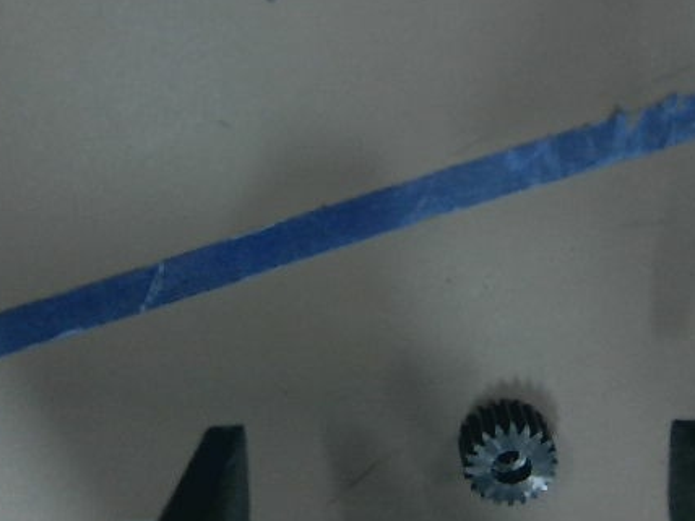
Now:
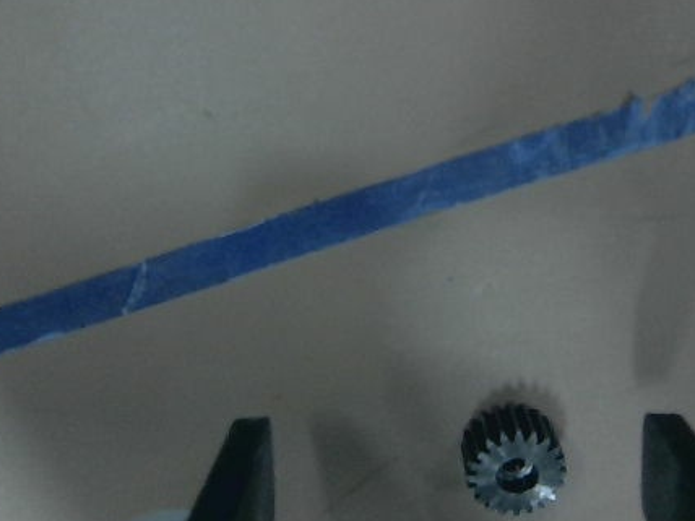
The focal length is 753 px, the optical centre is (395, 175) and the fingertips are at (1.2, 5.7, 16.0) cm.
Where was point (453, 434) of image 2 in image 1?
[450, 427]
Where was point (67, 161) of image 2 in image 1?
[91, 167]
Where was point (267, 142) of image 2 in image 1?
[278, 150]
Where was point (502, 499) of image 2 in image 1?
[497, 489]
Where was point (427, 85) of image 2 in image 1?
[428, 98]
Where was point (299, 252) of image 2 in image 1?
[307, 253]
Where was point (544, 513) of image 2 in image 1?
[537, 504]
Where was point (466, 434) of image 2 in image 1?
[463, 428]
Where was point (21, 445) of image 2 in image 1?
[42, 436]
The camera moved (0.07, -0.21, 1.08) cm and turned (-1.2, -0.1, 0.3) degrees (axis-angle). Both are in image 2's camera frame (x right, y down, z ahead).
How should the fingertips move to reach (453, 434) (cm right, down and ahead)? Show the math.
Match in image 1: (450, 427)
Lens distortion: small
With the camera's turn undone = (450, 427) rotated by (1.2, 0.1, -0.3) degrees = (452, 409)
Shift in y = 409 − 434 = -25 px
Pixels from centre = 409 − 175 = 234 px
Depth = (focal length × move down − pixels from centre × move ahead) / shift = (753 × (-0.21) − 234 × 1.08) / (-25) = (-158.13 − 252.72) / (-25) = -410.85 / (-25) = 16.4 cm
Right of the camera = (x − centre x) × depth / focal length = (453 − 395) × 16.4 / 753 = 1.3 cm
Down from the camera = (y − centre y) × depth / focal length = (434 − 175) × 16.4 / 753 = 5.6 cm
Offset = (right, down, depth) − fingertips = (1.3, 5.6, 16.4) − (1.2, 5.7, 16.0) = (0.1, -0.1, 0.4) cm
Would the fingertips close on that exact spot? yes
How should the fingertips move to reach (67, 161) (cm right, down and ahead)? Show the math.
Match in image 1: (91, 167)
Lens distortion: small
With the camera's turn undone = (91, 167) rotated by (1.2, 0.1, -0.3) degrees = (92, 153)
Shift in x = 92 − 67 = 25 px
Pixels from centre = 92 − 395 = -303 px
Depth = (focal length × move right − pixels from centre × move ahead) / shift = (753 × 0.07 − (-303) × 1.08) / 25 = (52.71 − (-327.24)) / 25 = 379.95 / 25 = 15.2 cm
Right of the camera = (x − centre x) × depth / focal length = (67 − 395) × 15.2 / 753 = -6.6 cm
Down from the camera = (y − centre y) × depth / focal length = (161 − 175) × 15.2 / 753 = -0.3 cm
Offset = (right, down, depth) − fingertips = (-6.6, -0.3, 15.2) − (1.2, 5.7, 16.0) = (-7.8, -6.0, -0.8) cm
Would the fingertips close on that exact spot? no
